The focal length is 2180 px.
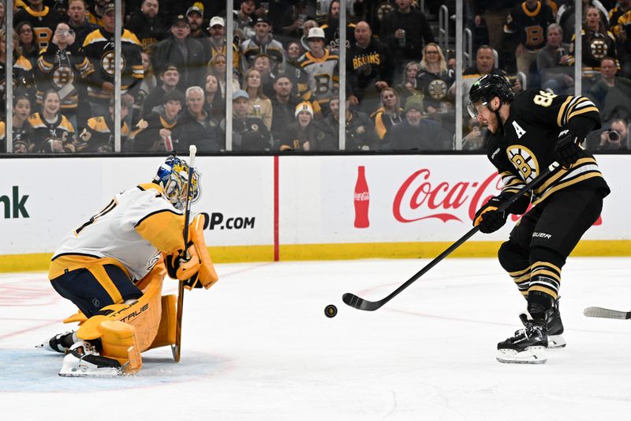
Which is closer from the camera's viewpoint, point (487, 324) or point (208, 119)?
point (487, 324)

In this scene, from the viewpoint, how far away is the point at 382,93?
713 inches

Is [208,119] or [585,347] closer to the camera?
[585,347]

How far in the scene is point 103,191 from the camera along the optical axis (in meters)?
15.3

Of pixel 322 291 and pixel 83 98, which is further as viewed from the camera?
pixel 83 98

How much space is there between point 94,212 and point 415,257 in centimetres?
283

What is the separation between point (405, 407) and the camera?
22.1ft

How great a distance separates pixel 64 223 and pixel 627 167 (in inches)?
186

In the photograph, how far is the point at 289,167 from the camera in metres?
16.4

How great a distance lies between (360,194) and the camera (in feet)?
54.6

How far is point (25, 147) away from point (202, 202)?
4.72 feet

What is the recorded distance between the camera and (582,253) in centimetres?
1716

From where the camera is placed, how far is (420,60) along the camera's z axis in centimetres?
1814

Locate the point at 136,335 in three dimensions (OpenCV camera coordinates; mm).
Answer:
(-638, 443, 7766)

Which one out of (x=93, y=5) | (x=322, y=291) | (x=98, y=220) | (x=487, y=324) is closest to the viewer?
(x=98, y=220)

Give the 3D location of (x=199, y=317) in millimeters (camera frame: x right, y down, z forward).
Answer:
(-587, 541, 11008)

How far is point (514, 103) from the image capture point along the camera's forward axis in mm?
8664

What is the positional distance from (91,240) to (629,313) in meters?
2.61

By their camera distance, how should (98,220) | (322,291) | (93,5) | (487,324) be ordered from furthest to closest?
(93,5) > (322,291) > (487,324) > (98,220)

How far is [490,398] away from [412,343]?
97.4 inches

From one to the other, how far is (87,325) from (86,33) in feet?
30.4

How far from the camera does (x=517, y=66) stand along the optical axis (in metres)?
18.6

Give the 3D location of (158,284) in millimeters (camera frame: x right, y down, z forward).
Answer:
(-590, 279, 8227)
